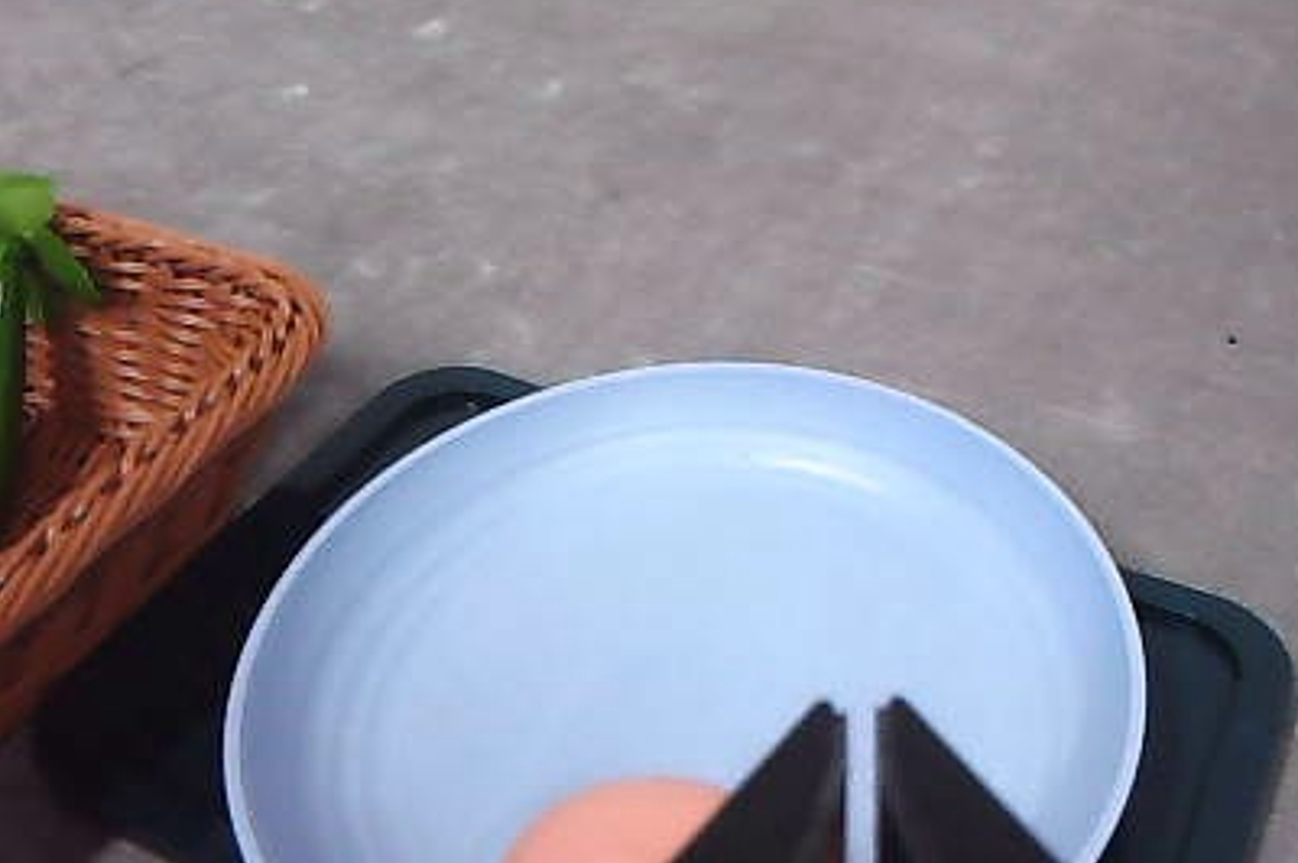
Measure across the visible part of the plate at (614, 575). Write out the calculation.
Physical size ≈ 19.6 cm
Edge pixels: (228, 705), (1143, 705)
Size in the image = 1143 - 228 = 915 px
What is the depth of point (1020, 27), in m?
0.634
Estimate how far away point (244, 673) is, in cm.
32.1
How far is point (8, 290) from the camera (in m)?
0.385
